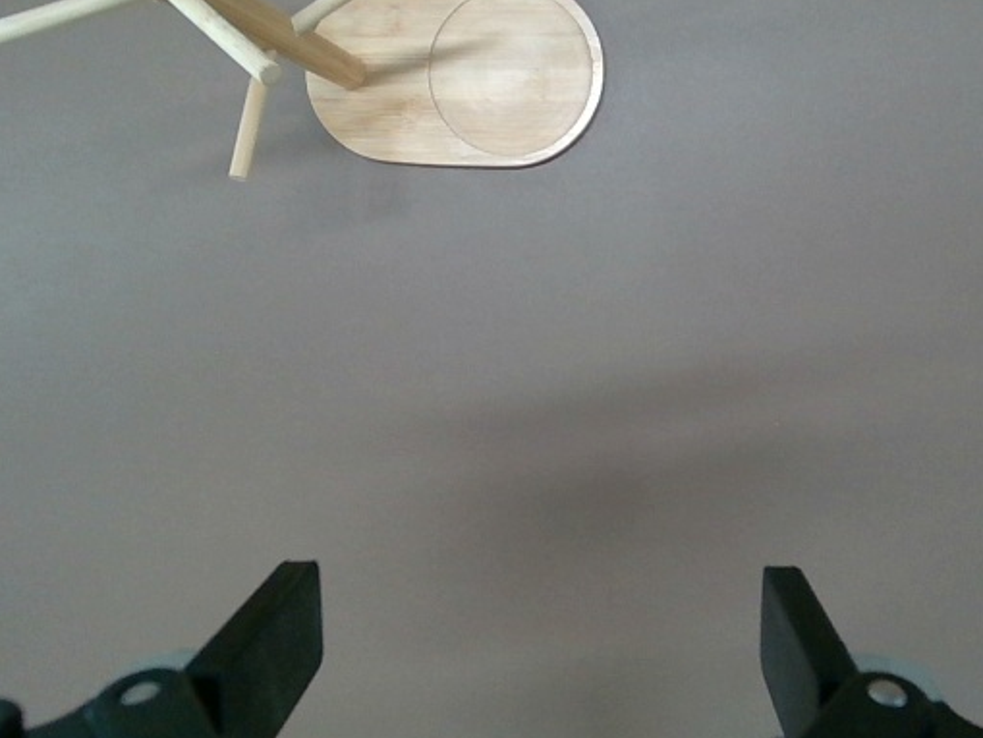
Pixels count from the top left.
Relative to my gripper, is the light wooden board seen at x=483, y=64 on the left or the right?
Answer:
Left, judging by the image.
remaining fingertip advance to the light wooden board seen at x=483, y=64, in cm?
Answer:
39.5 centimetres in the pointing direction.
